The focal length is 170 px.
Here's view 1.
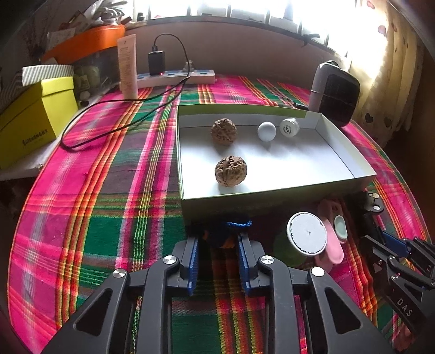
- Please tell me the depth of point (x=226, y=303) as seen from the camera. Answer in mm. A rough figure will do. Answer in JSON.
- {"value_mm": 94}
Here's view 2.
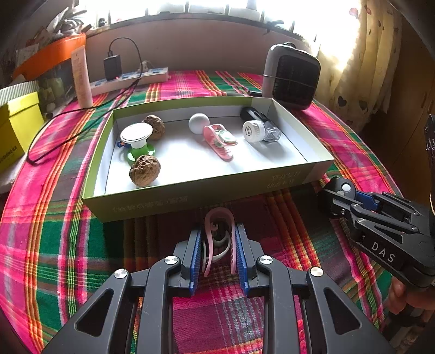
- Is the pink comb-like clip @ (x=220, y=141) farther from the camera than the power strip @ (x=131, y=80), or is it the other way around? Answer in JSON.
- {"value": "power strip"}
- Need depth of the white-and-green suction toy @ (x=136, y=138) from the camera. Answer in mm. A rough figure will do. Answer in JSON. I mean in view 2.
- {"value_mm": 142}
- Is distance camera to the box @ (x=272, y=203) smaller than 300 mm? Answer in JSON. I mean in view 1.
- {"value": true}
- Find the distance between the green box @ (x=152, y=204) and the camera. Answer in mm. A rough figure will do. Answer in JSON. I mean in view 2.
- {"value_mm": 117}
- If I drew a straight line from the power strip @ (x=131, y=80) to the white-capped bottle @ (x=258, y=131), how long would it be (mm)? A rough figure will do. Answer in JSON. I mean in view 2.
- {"value_mm": 353}
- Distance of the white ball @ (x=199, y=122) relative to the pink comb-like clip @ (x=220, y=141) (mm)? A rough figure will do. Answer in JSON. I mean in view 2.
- {"value_mm": 44}
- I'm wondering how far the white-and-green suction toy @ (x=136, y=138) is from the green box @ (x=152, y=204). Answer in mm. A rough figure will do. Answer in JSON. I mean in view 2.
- {"value_mm": 70}
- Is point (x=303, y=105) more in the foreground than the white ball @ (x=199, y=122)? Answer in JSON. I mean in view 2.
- {"value": false}
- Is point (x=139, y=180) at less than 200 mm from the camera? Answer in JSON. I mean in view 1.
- {"value": true}
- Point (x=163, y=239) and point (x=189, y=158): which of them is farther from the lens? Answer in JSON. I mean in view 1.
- {"value": "point (x=189, y=158)"}
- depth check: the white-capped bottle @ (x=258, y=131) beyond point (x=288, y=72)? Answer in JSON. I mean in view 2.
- {"value": false}
